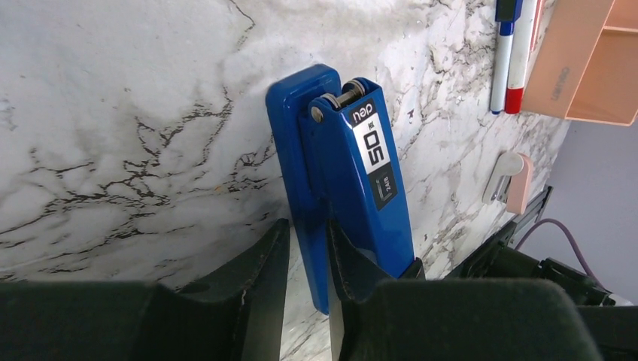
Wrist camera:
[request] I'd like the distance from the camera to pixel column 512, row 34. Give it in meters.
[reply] 0.232 meters.
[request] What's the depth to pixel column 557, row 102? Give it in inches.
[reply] 12.5 inches.
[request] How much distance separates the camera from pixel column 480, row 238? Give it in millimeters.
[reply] 441 millimeters.
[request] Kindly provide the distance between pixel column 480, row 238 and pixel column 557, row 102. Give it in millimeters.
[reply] 197 millimeters.
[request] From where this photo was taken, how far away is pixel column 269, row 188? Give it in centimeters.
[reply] 13.8 centimeters.
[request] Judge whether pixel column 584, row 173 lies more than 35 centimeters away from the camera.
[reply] Yes.
